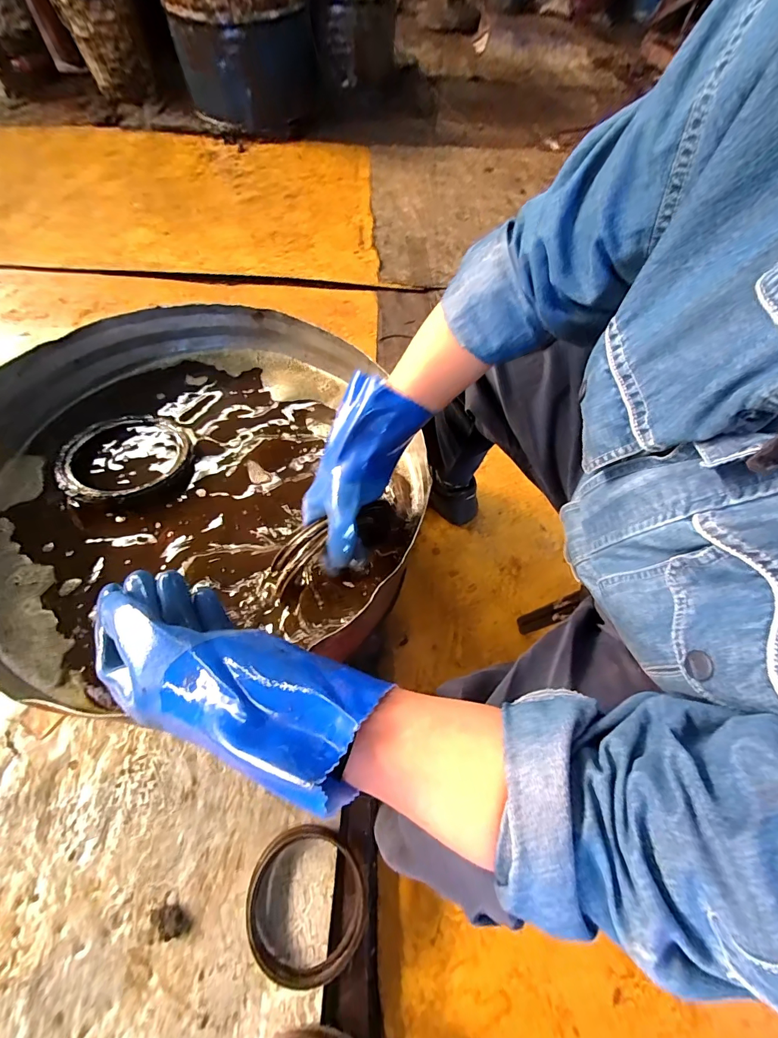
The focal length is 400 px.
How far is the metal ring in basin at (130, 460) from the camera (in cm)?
54.0
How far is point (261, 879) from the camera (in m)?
0.537
